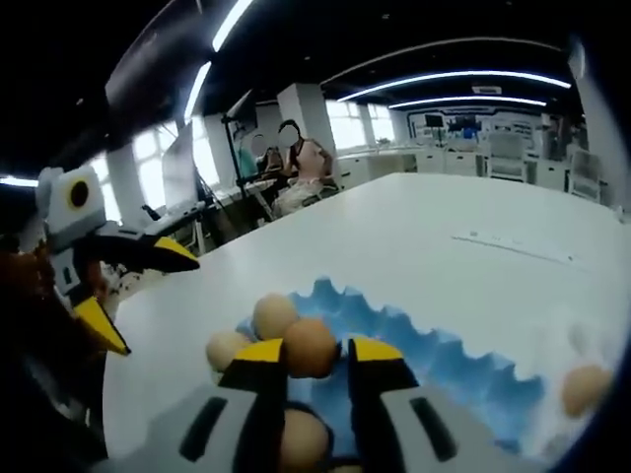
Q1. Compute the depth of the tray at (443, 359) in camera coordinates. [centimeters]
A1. The tray at (443, 359) sits about 10.6 cm away.

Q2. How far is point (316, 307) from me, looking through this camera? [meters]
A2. 0.204 m from the camera.

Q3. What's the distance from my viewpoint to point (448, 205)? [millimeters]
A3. The camera is 421 mm from point (448, 205).

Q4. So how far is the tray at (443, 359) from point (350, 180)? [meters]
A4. Somewhere around 3.384 m.

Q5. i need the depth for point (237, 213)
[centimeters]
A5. Roughly 194.3 cm from the viewpoint.

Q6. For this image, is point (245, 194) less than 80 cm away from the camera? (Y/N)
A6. N.

